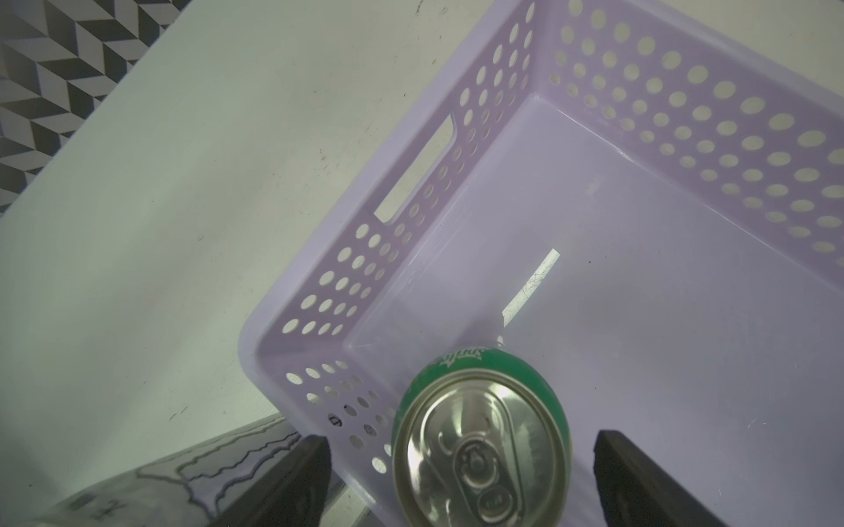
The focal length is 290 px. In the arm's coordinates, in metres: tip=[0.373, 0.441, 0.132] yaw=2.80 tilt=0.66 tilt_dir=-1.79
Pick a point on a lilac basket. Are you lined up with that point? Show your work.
Lilac basket: pixel (634, 178)
Spot straight below the gripper: (461, 387)
Offset right in the image ~ 0.119 m
Offset up in the image ~ 0.134 m
Image right, in the arm's axes = (cos(yaw), sin(yaw)) = (cos(2.80), sin(2.80)) = (-0.942, 0.335)
Image up, in the arm's axes = (-sin(yaw), cos(yaw)) = (-0.335, -0.942)
Move = offset right * image right + offset up * image up = 0.119 * (-0.942, 0.335) + 0.134 * (-0.335, -0.942) = (-0.157, -0.086) m
Target = tip + move = (0.373, 0.441) + (-0.157, -0.086) = (0.216, 0.355) m
Distance to move = sqrt((-0.157)**2 + (-0.086)**2) = 0.179 m
Lined up (within 0.02 m)? 0.179 >= 0.02, so no
